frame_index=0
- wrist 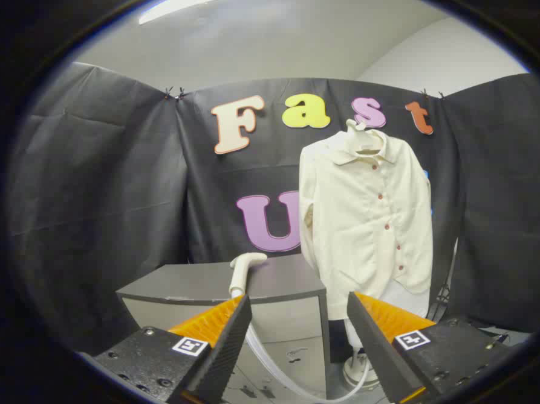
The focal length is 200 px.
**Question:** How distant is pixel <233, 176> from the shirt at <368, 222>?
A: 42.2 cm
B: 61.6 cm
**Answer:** B

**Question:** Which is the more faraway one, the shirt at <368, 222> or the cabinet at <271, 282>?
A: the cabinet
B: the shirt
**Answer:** B

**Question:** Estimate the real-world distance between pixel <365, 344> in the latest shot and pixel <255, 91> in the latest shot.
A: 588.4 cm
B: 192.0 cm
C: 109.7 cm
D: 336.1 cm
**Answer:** C

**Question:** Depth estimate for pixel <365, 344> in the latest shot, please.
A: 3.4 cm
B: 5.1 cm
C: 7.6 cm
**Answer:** C

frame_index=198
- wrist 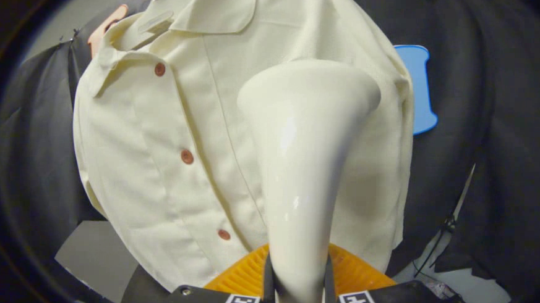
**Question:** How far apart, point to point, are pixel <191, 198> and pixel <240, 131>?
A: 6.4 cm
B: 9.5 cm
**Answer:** B

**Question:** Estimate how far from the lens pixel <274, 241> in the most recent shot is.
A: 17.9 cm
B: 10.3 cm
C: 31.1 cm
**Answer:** B

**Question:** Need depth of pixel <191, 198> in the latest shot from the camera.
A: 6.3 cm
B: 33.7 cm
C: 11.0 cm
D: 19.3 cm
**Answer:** D

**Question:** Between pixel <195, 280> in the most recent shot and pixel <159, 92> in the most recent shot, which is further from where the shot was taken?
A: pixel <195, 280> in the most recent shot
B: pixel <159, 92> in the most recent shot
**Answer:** A

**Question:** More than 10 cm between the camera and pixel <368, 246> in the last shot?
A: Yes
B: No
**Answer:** A

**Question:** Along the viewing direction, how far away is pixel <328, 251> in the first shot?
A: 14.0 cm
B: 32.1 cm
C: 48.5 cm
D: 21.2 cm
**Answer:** C

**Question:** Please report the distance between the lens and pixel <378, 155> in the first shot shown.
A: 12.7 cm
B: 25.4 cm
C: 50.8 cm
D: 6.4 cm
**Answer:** C

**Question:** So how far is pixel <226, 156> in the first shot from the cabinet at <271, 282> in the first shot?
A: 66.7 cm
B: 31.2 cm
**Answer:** A

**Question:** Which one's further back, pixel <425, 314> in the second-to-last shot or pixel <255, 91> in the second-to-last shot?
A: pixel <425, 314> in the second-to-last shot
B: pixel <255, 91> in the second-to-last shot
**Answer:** B

